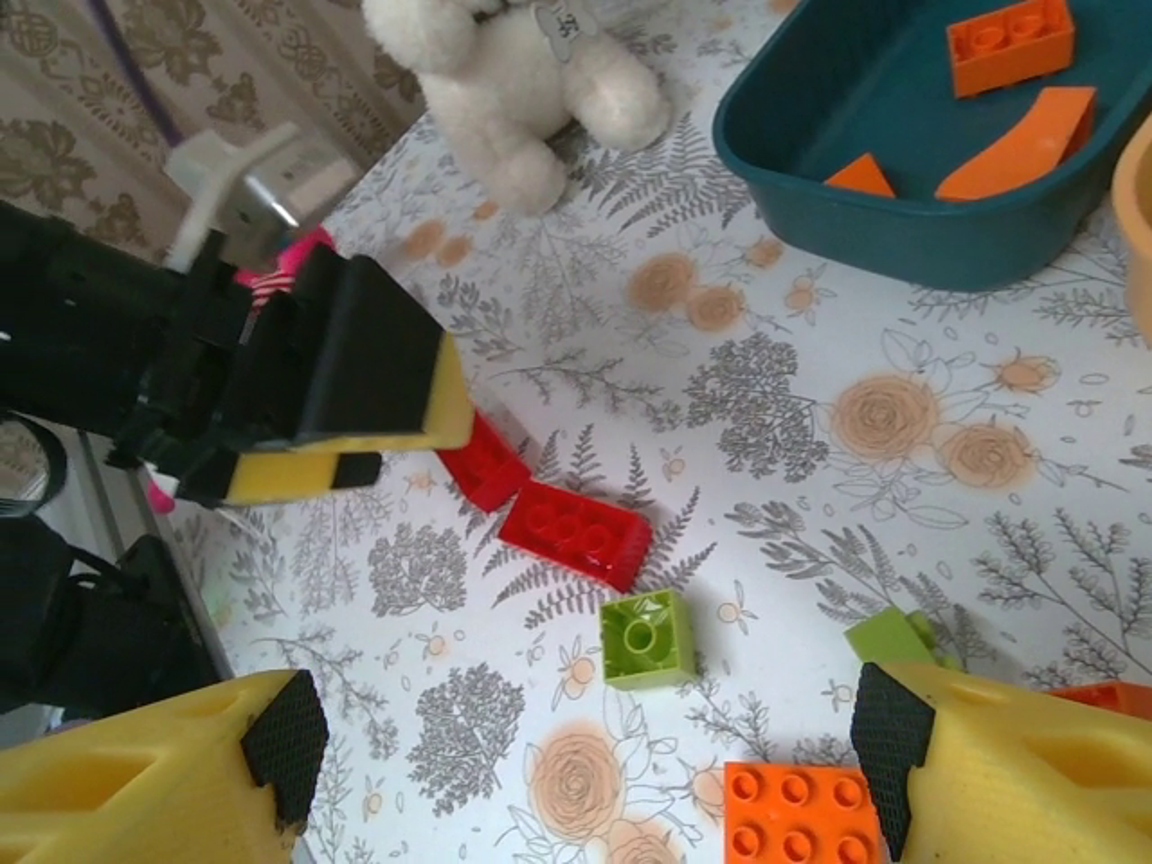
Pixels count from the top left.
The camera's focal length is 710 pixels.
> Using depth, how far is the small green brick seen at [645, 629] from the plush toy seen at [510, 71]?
approx. 0.325 m
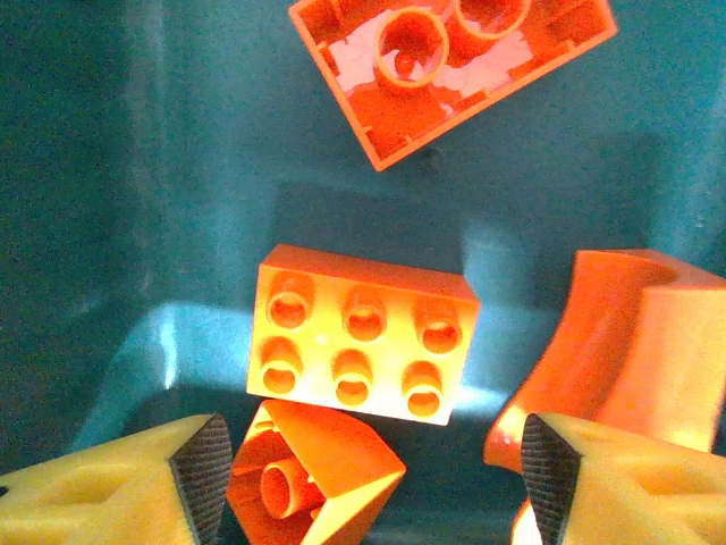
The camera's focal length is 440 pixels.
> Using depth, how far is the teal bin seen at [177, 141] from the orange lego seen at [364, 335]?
approx. 0.063 m
